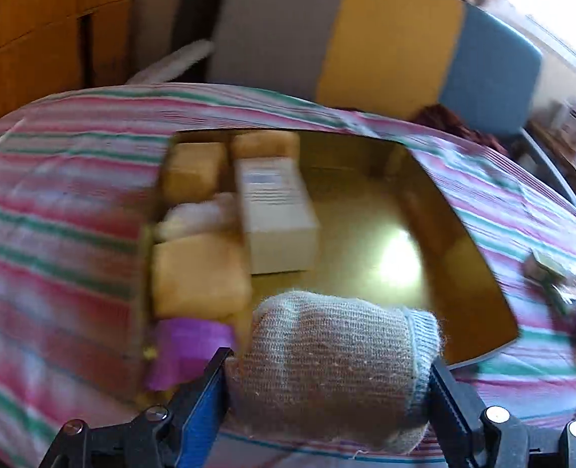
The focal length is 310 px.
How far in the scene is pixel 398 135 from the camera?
0.536 meters

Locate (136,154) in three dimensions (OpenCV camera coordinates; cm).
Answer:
(-19.8, -10.6, 36.1)

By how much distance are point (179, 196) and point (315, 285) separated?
143 mm

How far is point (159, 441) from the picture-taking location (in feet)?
0.197

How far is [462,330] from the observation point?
240mm

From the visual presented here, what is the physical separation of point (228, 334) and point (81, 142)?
15.21 inches

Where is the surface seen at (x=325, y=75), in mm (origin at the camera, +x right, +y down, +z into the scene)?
(104, -510, 889)

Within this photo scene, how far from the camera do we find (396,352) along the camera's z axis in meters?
0.088

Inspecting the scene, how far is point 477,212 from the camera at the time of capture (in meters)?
0.386

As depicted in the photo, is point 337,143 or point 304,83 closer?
point 337,143

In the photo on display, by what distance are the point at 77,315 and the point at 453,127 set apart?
0.810m

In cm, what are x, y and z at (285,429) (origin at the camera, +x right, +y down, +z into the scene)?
(-0.2, 6.1, 8.4)

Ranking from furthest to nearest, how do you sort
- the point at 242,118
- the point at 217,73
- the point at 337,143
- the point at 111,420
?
1. the point at 217,73
2. the point at 242,118
3. the point at 337,143
4. the point at 111,420

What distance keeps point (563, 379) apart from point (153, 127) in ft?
2.049

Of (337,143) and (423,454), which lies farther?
(337,143)

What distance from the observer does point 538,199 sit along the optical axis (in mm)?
479

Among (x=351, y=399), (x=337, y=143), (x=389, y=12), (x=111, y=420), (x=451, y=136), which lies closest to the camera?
(x=351, y=399)

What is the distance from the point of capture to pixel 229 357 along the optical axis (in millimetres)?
98

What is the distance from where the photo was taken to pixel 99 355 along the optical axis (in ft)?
0.619

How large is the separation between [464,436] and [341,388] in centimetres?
4.0

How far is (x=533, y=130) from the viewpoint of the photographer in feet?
3.212

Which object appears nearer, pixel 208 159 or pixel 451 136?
pixel 208 159

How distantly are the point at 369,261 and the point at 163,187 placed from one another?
20.2 cm
